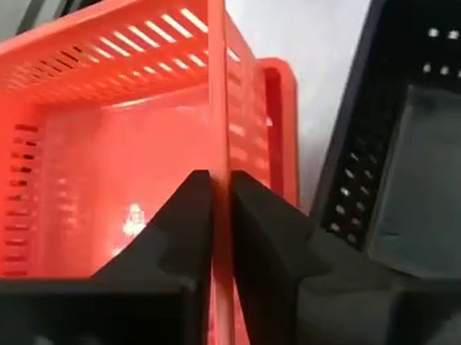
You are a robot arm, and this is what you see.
Depth to the orange basket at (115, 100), please.
[a] 7.6 inches [b] 13.2 inches [c] 22.9 inches
-> [a]
In this picture, the orange basket is left of the gripper or right?
[a] left [b] right
-> [a]
